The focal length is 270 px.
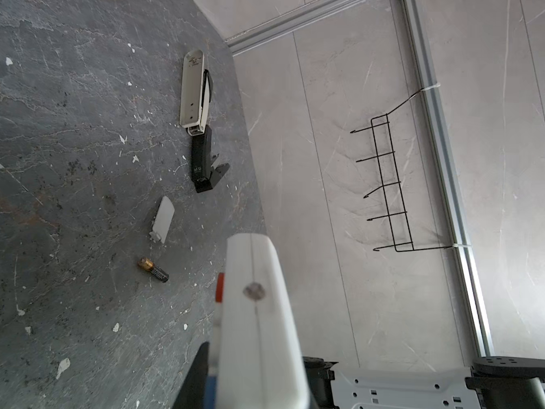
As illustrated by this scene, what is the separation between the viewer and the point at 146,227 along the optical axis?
0.991 ft

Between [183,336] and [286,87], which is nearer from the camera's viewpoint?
[183,336]

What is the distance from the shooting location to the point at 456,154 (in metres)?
0.734

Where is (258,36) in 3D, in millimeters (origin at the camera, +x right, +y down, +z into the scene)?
(-45, -456, 794)

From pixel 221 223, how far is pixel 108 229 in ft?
0.850

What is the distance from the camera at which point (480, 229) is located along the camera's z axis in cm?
73.2

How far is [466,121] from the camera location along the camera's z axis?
0.726 metres

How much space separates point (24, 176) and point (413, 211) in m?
0.796

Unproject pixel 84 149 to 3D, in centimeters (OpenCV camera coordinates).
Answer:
(-17.6, -4.8, 23.9)

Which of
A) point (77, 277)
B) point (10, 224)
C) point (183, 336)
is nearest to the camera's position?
point (10, 224)

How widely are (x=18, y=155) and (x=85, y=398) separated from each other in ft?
0.591

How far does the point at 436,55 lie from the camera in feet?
2.401

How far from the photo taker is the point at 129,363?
245 mm

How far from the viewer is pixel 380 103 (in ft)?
2.513

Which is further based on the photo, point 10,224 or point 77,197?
point 77,197

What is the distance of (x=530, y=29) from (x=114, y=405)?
101.3 cm

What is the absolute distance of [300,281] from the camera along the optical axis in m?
0.836

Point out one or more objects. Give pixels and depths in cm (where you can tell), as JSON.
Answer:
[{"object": "white remote control", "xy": [252, 353]}, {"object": "small white battery cover", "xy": [162, 219], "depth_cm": 32.6}]
